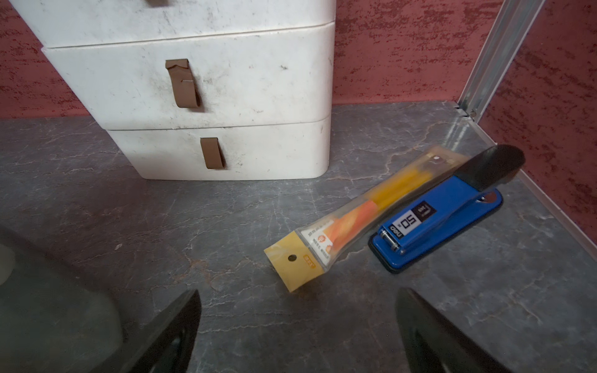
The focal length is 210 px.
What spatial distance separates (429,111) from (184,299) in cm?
41.3

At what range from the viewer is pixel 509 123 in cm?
33.7

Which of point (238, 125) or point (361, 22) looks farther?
point (361, 22)

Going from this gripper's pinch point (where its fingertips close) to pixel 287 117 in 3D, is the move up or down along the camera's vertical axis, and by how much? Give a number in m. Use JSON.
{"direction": "up", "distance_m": 0.113}

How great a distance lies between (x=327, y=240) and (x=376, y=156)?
152 mm

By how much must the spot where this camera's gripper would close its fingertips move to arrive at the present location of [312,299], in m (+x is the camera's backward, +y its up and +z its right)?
(-0.079, -0.040, 0.014)

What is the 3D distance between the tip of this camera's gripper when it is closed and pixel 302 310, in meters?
0.088

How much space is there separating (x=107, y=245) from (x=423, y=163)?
373 millimetres

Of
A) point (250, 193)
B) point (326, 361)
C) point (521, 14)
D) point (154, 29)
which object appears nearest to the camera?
point (326, 361)

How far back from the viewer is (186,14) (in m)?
0.160

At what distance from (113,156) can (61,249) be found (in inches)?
6.36

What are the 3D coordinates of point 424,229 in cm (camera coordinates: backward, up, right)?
(-16.7, -3.4, 10.3)

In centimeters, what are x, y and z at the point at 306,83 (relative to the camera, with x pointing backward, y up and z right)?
(-18.9, 8.4, 1.1)

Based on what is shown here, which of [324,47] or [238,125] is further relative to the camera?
[238,125]

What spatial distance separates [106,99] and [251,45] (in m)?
0.162

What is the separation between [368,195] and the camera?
0.755 feet

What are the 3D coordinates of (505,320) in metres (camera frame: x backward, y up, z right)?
(-0.155, -0.095, 0.156)

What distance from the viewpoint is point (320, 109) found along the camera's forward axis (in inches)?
8.19

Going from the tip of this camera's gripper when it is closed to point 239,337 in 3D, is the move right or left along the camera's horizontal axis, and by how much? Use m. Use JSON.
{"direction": "left", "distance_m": 0.044}

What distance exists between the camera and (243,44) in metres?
0.170

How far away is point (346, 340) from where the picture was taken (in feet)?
0.507

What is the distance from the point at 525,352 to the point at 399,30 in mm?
395

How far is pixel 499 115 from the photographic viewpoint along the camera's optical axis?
1.161 feet

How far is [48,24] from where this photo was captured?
172mm

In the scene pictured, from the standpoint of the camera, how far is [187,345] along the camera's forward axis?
0.282 ft

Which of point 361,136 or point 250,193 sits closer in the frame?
point 250,193

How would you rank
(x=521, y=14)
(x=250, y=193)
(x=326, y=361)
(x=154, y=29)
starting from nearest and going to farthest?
1. (x=326, y=361)
2. (x=154, y=29)
3. (x=250, y=193)
4. (x=521, y=14)
